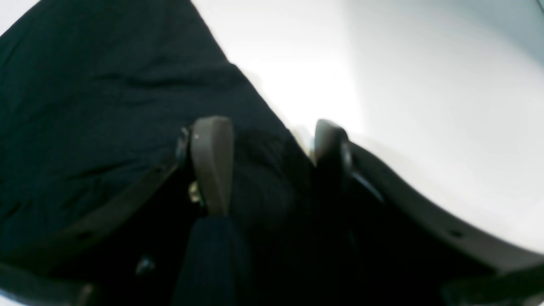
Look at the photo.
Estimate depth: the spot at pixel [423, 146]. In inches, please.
4.6

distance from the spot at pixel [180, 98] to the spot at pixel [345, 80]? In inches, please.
3.6

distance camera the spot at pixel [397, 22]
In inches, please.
5.3

